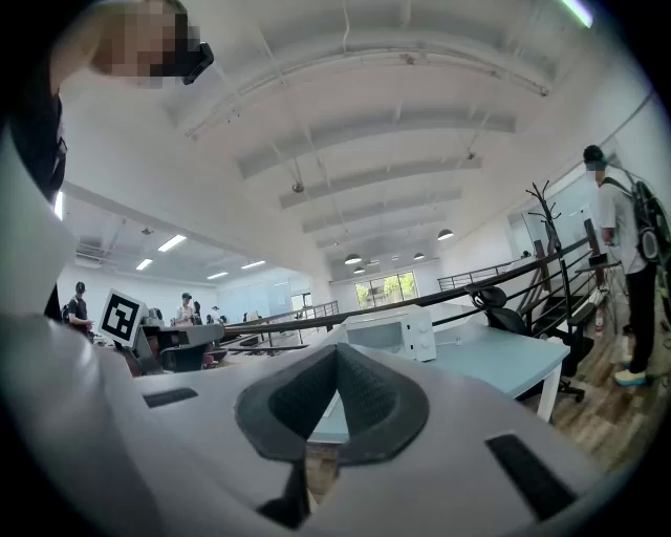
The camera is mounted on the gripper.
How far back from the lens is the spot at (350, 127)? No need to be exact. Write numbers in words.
Two hundred twelve centimetres.
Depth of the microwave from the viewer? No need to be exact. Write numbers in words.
Eighty-nine centimetres.
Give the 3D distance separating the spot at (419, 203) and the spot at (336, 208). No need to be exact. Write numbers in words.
Two hundred seventy centimetres.
